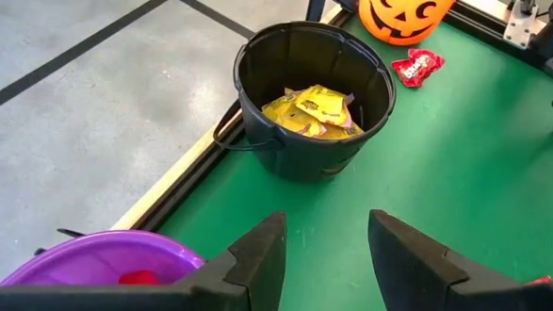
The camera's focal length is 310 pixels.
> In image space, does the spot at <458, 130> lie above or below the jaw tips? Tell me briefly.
In the 2D image, the spot at <458, 130> is above the jaw tips.
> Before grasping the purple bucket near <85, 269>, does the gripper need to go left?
yes
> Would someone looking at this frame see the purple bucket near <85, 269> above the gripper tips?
No.
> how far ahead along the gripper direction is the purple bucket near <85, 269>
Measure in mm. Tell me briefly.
97 mm or so.
